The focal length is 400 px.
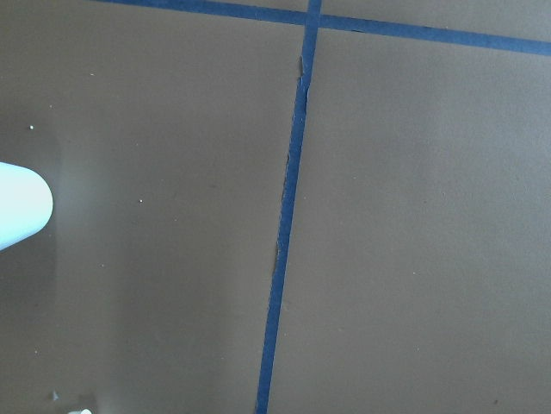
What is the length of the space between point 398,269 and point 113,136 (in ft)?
0.837

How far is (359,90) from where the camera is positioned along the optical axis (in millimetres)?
314

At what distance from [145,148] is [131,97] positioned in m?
0.042

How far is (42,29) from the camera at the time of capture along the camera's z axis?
315 millimetres

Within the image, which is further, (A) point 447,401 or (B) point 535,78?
(A) point 447,401

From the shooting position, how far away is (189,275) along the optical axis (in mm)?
330

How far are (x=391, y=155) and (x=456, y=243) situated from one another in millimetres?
89

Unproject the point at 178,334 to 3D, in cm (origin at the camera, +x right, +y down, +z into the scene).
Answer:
(-8.2, 10.8, 33.4)

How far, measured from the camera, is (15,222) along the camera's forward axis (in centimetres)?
26.8

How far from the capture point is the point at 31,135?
1.059ft

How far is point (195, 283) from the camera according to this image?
1.083 ft

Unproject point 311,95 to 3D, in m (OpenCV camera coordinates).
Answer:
(0.027, -0.087, 0.315)

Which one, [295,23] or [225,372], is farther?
[225,372]

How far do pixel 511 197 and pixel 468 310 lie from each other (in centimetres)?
9.8

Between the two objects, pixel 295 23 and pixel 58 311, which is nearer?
pixel 295 23

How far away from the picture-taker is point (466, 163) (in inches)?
12.47

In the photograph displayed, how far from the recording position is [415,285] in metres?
0.326

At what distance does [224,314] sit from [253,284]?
3.6 cm

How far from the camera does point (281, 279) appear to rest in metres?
0.328

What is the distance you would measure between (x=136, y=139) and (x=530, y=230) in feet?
1.070

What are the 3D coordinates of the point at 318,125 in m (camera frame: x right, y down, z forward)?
(0.033, -0.064, 0.317)
